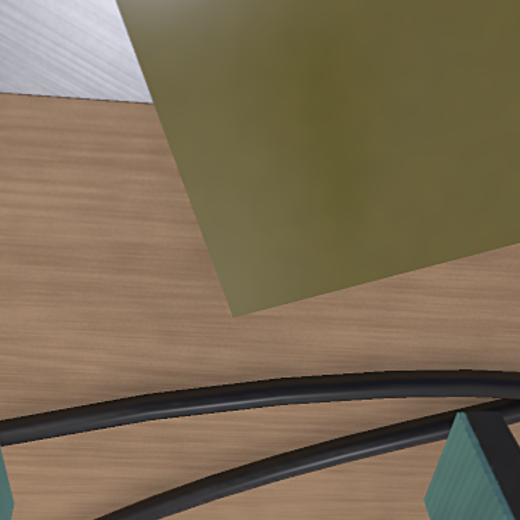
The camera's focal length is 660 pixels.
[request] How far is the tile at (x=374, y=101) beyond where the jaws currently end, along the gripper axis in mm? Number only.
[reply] 40
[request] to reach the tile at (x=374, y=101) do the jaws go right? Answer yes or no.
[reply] Yes.
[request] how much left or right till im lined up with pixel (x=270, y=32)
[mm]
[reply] right by 8
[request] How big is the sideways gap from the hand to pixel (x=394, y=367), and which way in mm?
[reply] right by 47
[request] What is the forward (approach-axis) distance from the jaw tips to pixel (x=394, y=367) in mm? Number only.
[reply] 47
